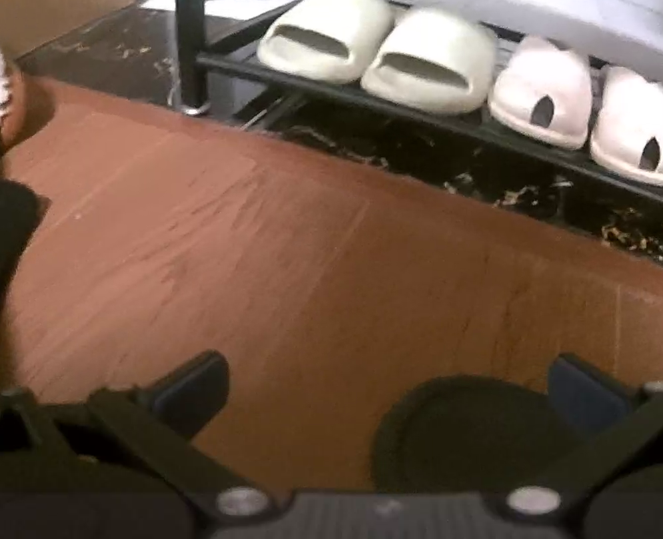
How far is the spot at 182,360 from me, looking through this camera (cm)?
25.2 cm
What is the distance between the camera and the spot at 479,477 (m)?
0.214 m
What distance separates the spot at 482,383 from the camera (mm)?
251 mm
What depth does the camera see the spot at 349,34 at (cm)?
39.7 cm
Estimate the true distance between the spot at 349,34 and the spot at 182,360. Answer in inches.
12.0 in
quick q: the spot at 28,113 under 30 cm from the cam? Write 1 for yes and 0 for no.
0
